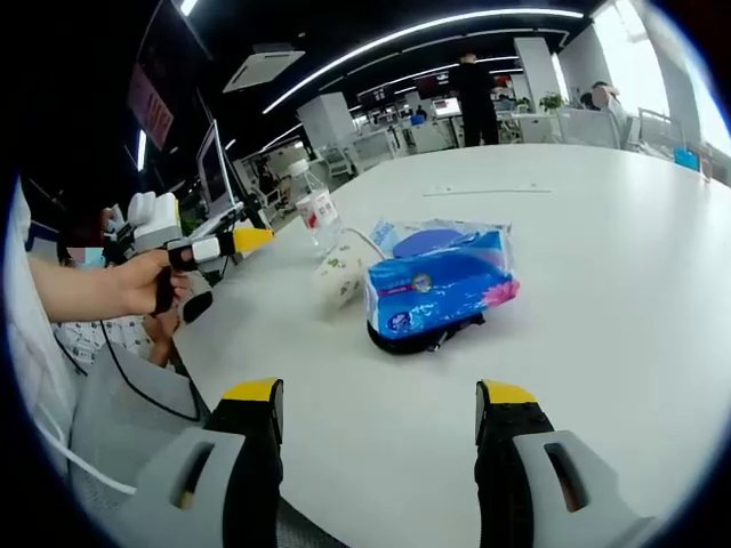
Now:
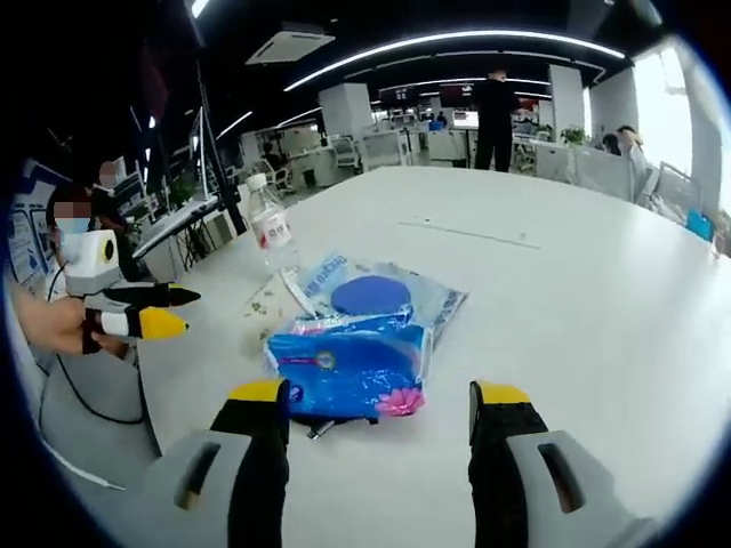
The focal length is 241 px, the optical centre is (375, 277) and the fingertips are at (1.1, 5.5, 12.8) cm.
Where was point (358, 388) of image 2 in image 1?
[458, 296]
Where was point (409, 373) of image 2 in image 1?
[497, 272]
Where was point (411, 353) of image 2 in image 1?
[492, 257]
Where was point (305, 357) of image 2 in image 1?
[402, 285]
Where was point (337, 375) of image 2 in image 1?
[435, 292]
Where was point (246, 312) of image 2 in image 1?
[322, 270]
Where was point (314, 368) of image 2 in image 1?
[412, 293]
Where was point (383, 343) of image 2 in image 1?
[467, 254]
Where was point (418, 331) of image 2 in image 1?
[495, 235]
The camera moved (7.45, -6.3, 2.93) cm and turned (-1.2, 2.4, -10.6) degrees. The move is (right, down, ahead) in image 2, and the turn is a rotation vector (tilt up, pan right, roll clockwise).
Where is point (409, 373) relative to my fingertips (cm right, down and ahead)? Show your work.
Match in image 1: (497, 272)
Lens distortion: small
Corrected for the turn = (497, 272) rotated by (1.2, -2.4, 10.6) degrees = (484, 288)
Parallax in y = 288 - 373 = -85 px
Pixels from centre = 288 - 277 = 11 px
Depth = (focal length × move down - pixels from centre × move ahead) / parallax = (241 × (-6.3) - 11 × 2.93) / (-85) = (-1518.3 - 32.23) / (-85) = -1550.53 / (-85) = 18.2 cm
Right of the camera ≈ 2.7 cm
Down from the camera ≈ 7.8 cm
From the fingertips = (right, down, depth) - fingertips = (2.7, 7.8, 18.2) - (1.1, 5.5, 12.8) = (1.6, 2.3, 5.4) cm
Would closing now pinch that exact spot? no
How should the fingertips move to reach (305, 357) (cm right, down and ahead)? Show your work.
Match in image 1: (402, 285)
Lens distortion: too large to triangulate
Estimated depth ≈ 19.2 cm
Right of the camera ≈ -6.0 cm
Down from the camera ≈ 6.9 cm
From the fingertips = (right, down, depth) - fingertips = (-6.0, 6.9, 19.2) - (1.1, 5.5, 12.8) = (-7.1, 1.4, 6.4) cm
Would closing now pinch that exact spot? no
